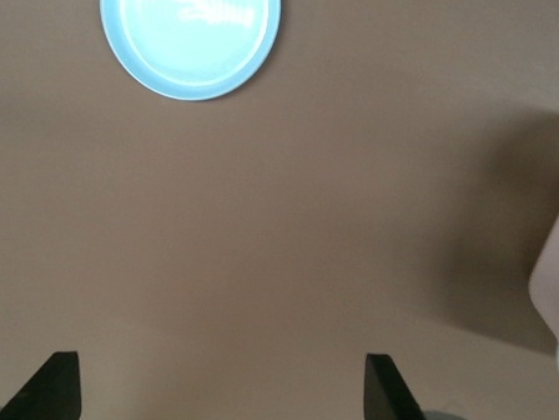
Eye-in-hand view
How far does the camera sit from the blue plate seen at x=189, y=0 (cm)? Roughly is fine.
Around 49 cm
The spot at pixel x=34, y=344 and the blue plate seen at x=189, y=0: distance (cm)? Roughly is fine.
Around 48 cm
Which one's nearer, the spot at pixel x=109, y=403 or the spot at pixel x=252, y=198?
The spot at pixel x=252, y=198
Is the gap between the camera and the spot at pixel x=34, y=344 smaller than 100 cm?
Yes
the depth at the spot at pixel x=481, y=274 (cm)? Roughly is fine.
Around 56 cm
How much distance separates the camera from the spot at pixel x=473, y=350 (cm)? Roughly is fine.
Around 58 cm
Tell me whether the spot at pixel x=389, y=150 is closer to the camera than the spot at pixel x=65, y=303.
Yes
